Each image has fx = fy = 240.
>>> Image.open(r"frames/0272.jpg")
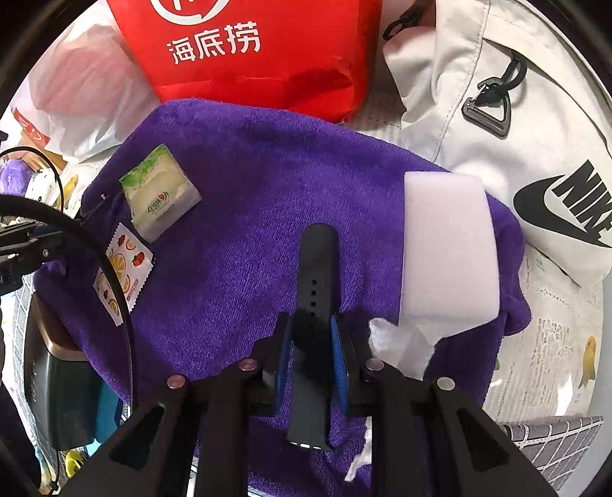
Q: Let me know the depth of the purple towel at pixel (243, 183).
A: 16.2 cm
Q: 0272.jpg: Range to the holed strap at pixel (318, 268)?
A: 13.5 cm
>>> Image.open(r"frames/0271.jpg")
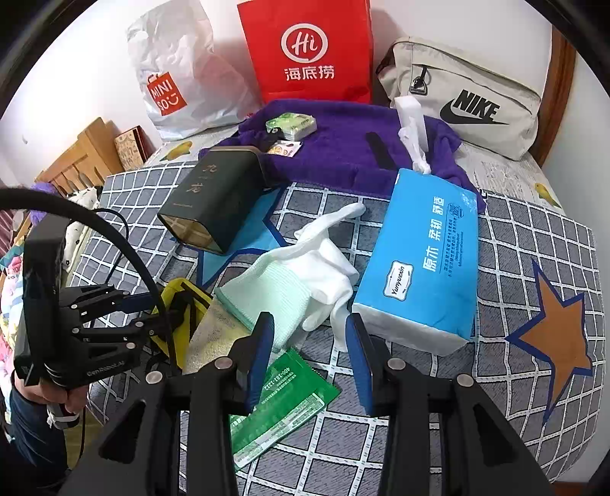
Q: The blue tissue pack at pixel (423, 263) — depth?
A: 15.2 cm
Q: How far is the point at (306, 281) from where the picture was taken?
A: 17.5 cm
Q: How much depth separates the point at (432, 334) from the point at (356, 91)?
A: 22.2 cm
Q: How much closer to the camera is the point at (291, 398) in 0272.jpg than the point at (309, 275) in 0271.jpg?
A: 6.4 cm
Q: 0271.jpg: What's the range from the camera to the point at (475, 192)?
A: 24.4 cm
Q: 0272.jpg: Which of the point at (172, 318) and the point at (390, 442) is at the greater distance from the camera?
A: the point at (172, 318)
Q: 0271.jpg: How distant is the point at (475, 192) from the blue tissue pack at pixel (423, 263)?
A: 18.8 cm
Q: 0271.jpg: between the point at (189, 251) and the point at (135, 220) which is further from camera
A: the point at (135, 220)
